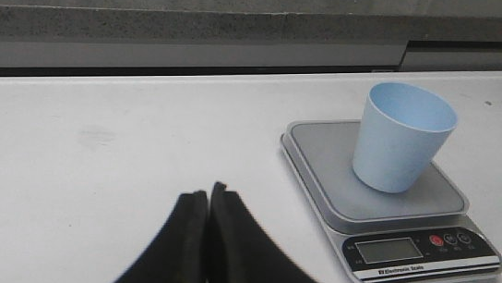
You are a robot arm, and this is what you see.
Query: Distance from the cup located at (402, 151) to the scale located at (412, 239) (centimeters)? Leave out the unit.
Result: 8.2
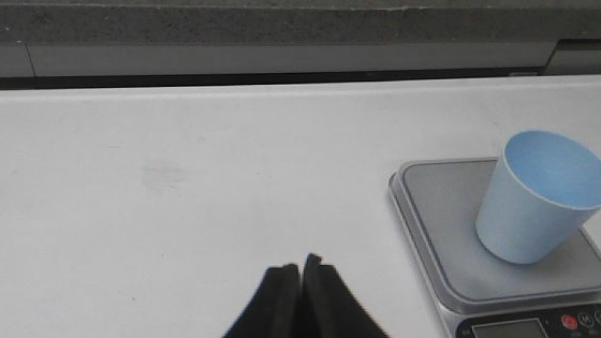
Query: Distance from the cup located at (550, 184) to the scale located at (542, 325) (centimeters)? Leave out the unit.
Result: 10.6
